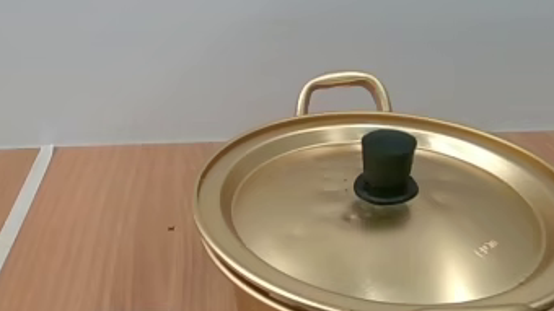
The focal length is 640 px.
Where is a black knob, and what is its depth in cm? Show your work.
Position in the image: (386, 150)
Endpoints: (386, 129), (386, 204)
Apparent size = 204 - 129 = 75 px
Real size ~ 3.2 cm
Depth = focal length * real size / apparent size = 640 * 3.2 / 75 = 27.3 cm
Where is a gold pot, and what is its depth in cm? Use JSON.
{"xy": [398, 259], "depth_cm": 24.5}
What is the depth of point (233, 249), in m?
0.26
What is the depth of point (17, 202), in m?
0.44
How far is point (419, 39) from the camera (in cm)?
45.2
